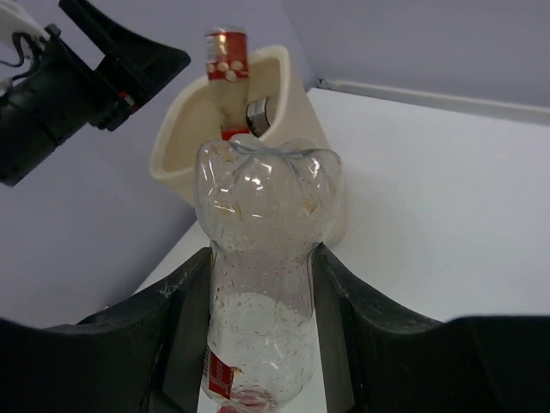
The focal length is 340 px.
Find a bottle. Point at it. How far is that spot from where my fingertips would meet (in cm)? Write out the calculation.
Where the fingertips would meet: pixel (264, 253), depth ≈ 14.9 cm
Bottle: pixel (226, 42), depth ≈ 42.3 cm
Ahead = object depth - fingertip depth = 42.3 - 14.9 = 27.4 cm
Right of the fingertips ≈ -5.8 cm
Down from the fingertips ≈ -22.8 cm
Straight-line distance = sqrt(ahead^2 + right^2 + down^2) = sqrt(27.4^2 + (-5.8)^2 + (-22.8)^2) = 36.1 cm
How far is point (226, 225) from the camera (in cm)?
12.3
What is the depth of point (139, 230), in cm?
72.3
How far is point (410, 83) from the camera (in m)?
0.675
